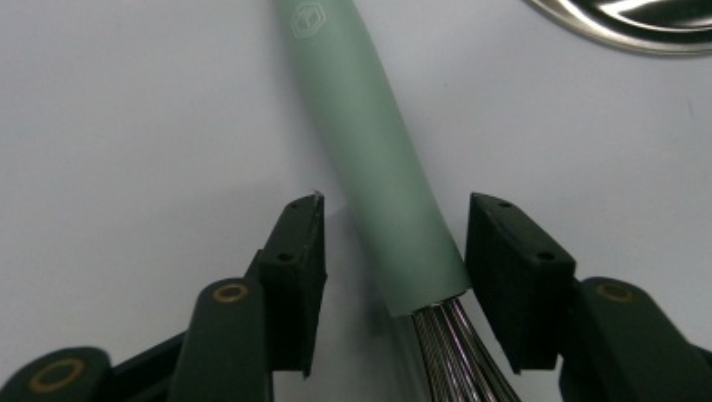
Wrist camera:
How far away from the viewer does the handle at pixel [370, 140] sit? around 108 mm
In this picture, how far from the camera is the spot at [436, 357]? around 84 mm
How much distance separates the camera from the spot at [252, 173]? around 127 mm
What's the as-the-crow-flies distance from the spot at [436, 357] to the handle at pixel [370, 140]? around 57 mm
